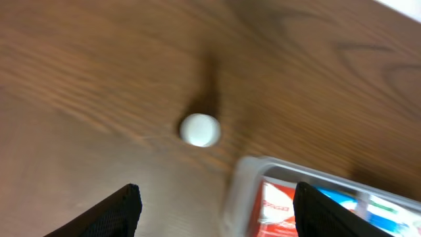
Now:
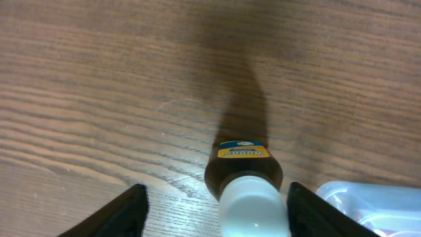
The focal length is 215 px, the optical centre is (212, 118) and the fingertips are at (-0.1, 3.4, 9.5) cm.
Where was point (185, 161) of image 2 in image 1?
[158, 125]
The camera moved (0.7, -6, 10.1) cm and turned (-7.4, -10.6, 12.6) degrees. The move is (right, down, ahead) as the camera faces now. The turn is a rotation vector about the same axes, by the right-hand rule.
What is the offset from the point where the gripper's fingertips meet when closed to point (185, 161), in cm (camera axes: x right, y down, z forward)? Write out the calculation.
Same point in image 1: (158, 125)
Lens distortion: small
With the camera's turn undone = (158, 125) rotated by (7.4, 10.6, -12.6) degrees = (198, 105)
Shift in y = 105 - 161 = -56 px
Pixels from centre = 105 - 118 = -13 px
Depth = (focal length * move down - pixels from centre * move ahead) / shift = (215 * (-6) - (-13) * 10.1) / (-56) = (-1290 - (-131.3)) / (-56) = -1158.7 / (-56) = 20.7 cm
Right of the camera = (x - centre x) * depth / focal length = (185 - 212) * 20.7 / 215 = -2.6 cm
Down from the camera = (y - centre y) * depth / focal length = (161 - 118) * 20.7 / 215 = 4.1 cm
From the fingertips = (right, down, depth) - fingertips = (-2.6, 4.1, 20.7) - (-0.1, 3.4, 9.5) = (-2.5, 0.7, 11.2) cm
Is that point where the fingertips would close? no
